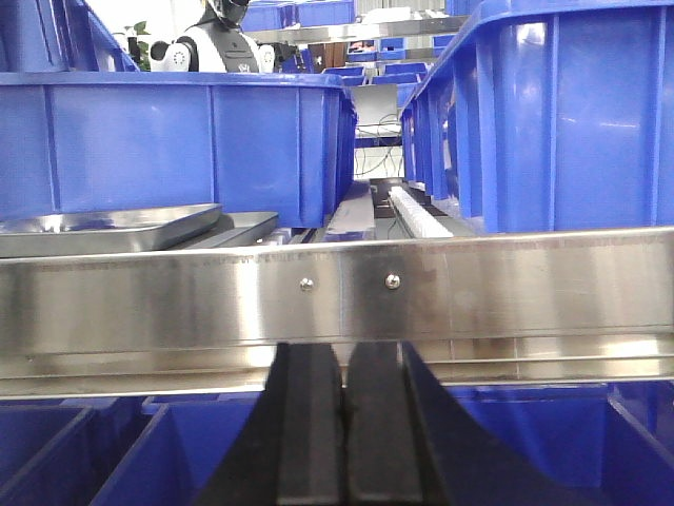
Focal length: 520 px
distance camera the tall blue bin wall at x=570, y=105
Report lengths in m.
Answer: 0.334 m.
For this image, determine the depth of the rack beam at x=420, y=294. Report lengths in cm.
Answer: I'd say 32.1 cm.
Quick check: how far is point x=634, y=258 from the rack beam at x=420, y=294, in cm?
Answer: Around 12.5 cm, point to point.
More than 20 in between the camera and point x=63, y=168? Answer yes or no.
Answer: Yes.
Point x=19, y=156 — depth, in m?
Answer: Its depth is about 0.603 m.
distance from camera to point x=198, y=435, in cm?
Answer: Maybe 90.3 cm.
